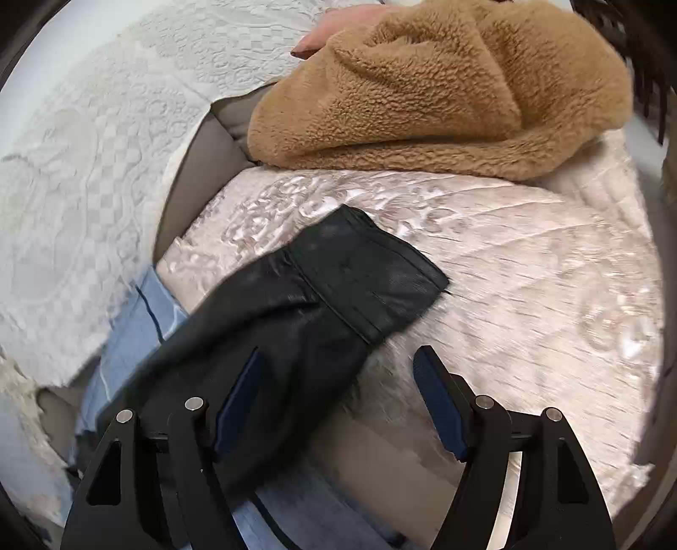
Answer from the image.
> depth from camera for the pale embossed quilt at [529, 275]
11.8 centimeters
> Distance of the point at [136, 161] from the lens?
30.2 centimeters
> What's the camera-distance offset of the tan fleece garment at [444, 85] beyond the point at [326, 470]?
4.3 centimeters
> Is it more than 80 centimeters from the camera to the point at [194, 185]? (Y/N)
N
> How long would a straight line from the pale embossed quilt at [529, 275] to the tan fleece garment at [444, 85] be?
15.7 centimeters
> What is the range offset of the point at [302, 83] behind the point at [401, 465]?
15.7 centimeters
